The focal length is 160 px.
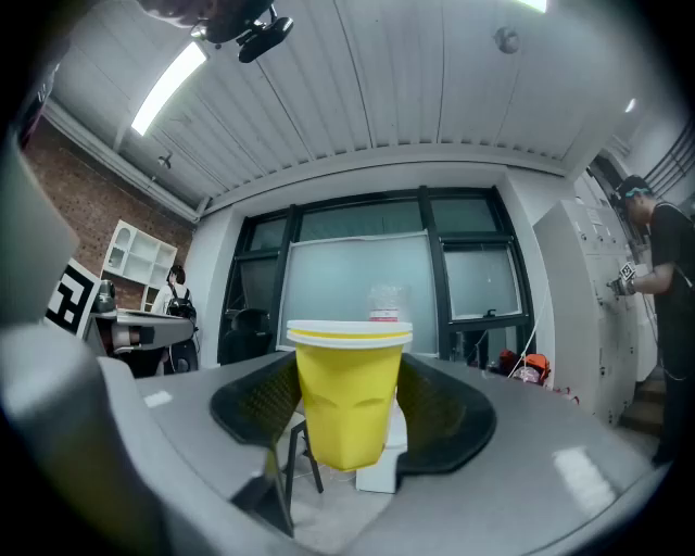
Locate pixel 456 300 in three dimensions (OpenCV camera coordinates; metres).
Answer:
(0.975, 0.261, 1.341)

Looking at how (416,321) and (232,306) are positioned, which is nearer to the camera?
(416,321)

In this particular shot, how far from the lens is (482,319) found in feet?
3.85

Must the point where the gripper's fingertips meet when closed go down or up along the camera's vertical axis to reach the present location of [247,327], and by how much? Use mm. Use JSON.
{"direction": "down", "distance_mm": 297}

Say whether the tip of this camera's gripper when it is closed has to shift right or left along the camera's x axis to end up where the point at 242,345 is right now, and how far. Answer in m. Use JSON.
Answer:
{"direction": "left", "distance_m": 0.632}

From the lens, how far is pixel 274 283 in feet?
5.68

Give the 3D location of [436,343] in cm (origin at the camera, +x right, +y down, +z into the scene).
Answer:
(75.5, 63.5, 128.4)

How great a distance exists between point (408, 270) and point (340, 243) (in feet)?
2.58

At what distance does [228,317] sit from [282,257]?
3.709ft

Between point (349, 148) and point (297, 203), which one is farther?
point (297, 203)

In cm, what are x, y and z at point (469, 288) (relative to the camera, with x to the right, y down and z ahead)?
(112.0, 15.5, 133.8)

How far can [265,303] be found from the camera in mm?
1856

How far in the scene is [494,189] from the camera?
145.4 cm

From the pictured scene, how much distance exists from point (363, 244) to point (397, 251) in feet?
1.22

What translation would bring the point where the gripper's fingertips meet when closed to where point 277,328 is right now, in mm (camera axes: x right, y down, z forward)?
(-776, 556, 1518)

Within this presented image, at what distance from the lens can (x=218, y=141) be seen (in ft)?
4.11

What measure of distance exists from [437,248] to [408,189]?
82.6 cm

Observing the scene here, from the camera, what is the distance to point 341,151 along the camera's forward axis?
1616mm

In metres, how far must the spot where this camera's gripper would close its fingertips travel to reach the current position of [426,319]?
1.49

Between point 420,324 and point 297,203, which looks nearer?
point 420,324

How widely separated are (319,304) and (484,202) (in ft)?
7.59

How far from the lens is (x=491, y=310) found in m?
1.19

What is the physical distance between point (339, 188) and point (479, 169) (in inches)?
63.05

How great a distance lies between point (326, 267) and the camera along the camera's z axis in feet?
5.74

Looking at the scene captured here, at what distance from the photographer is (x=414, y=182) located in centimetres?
166.4
